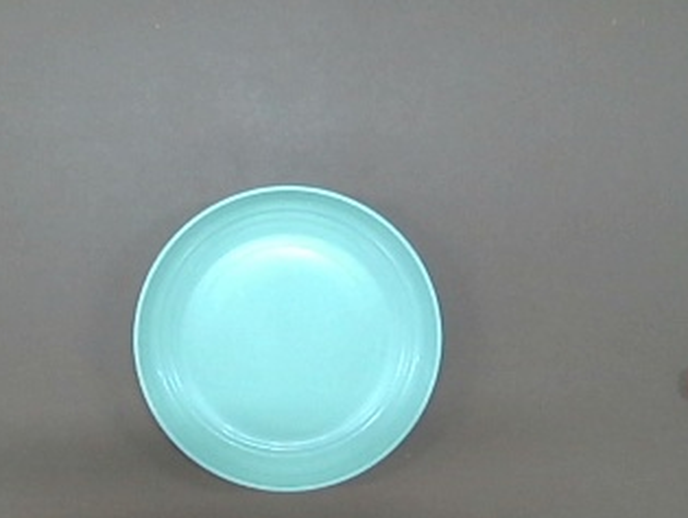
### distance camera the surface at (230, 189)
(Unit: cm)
56 centimetres.

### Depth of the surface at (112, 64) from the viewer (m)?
0.55 metres.

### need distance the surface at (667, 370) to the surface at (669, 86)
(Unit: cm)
19 centimetres.

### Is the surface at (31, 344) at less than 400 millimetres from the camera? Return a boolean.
False

